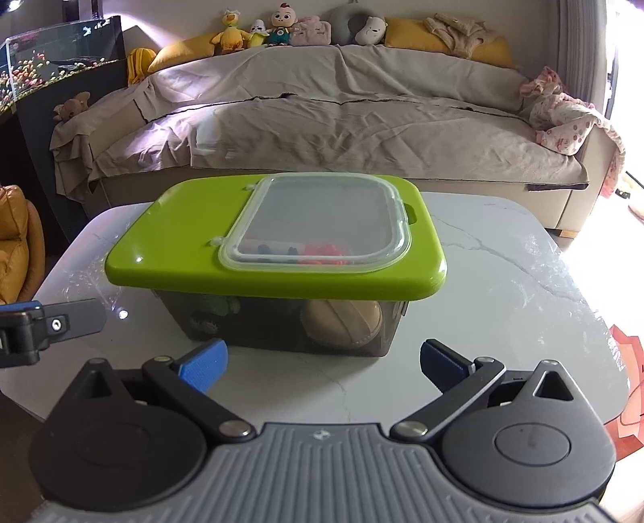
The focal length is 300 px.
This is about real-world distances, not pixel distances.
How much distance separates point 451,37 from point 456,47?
0.073m

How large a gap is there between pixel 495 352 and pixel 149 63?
213.1 cm

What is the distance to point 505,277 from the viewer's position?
1.343 ft

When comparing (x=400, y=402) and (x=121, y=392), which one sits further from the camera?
(x=400, y=402)

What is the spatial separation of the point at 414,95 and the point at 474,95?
334mm

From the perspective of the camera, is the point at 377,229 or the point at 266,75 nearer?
the point at 377,229

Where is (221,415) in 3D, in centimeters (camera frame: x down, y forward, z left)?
(3.3, 6.2, 2.4)

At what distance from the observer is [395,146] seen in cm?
97.7

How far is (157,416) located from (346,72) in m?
1.583

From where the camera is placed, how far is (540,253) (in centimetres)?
42.5

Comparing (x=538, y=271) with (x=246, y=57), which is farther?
(x=246, y=57)

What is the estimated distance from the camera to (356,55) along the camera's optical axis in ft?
3.892

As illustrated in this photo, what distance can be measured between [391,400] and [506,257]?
12.62 inches

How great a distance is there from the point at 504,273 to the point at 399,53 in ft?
4.520

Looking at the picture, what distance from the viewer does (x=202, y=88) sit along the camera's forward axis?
129.0 cm

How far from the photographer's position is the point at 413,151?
0.972 metres

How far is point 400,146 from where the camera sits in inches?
38.29

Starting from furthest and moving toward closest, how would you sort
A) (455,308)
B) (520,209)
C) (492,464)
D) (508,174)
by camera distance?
1. (508,174)
2. (520,209)
3. (455,308)
4. (492,464)

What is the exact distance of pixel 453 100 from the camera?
1.154m

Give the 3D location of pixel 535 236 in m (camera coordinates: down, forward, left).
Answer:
(-0.073, 0.461, -0.403)

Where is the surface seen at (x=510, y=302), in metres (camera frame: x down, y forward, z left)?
(0.040, 0.373, -0.271)

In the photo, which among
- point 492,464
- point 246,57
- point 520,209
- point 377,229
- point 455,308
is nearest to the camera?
point 492,464

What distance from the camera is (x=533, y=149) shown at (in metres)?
0.907
